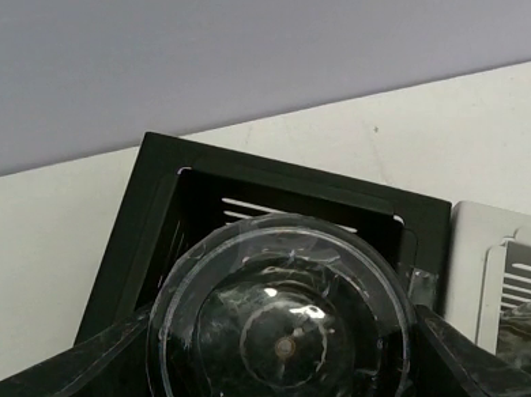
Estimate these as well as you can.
Fingertips to the black slatted rack at (292, 201): how far? Roughly is fine. Reply in plain English.
5 cm.
